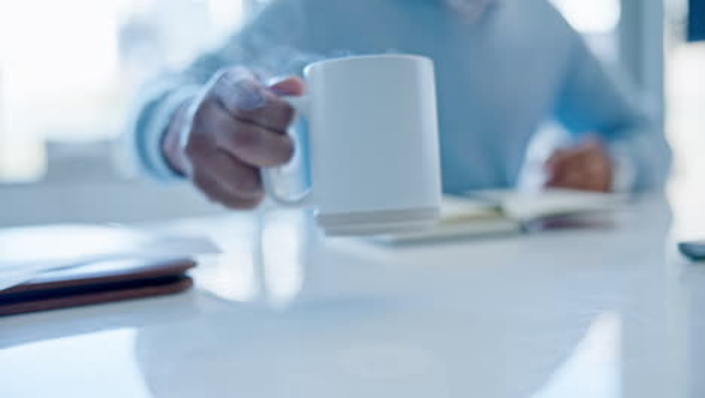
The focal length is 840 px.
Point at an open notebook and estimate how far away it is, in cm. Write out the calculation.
Location: (506, 211)
Opposite edges: (374, 238), (621, 196)
Apparent size = √((621 - 374)² + (238 - 196)²) = 251 px
Real size ≈ 22.5 cm
Distance = focal length × real size / apparent size = 840 × 22.5 / 251 = 75.3 cm
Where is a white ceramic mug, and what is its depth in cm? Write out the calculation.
Location: (369, 145)
Opposite edges: (365, 234), (374, 56)
Apparent size = √((374 - 365)² + (234 - 56)²) = 178 px
Real size ≈ 10.8 cm
Distance = focal length × real size / apparent size = 840 × 10.8 / 178 = 51.0 cm
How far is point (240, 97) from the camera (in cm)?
55.8
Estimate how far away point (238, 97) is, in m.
0.559
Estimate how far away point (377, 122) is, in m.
0.501
